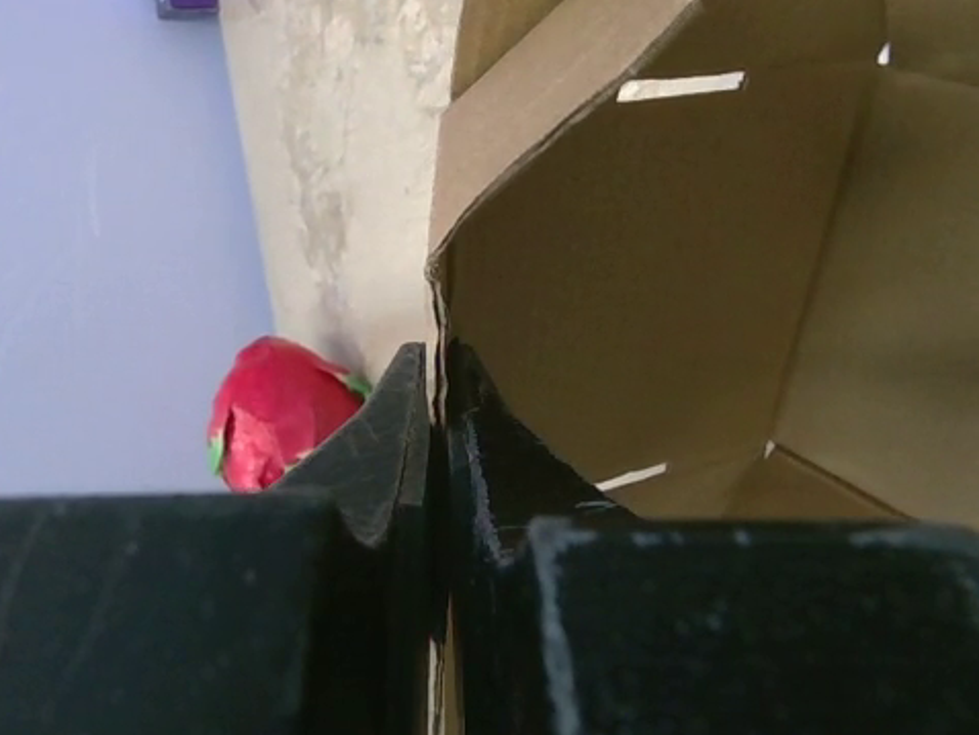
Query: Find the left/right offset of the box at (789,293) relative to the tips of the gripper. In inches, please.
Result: Right by 3.3 inches
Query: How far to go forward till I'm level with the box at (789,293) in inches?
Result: 1.5 inches
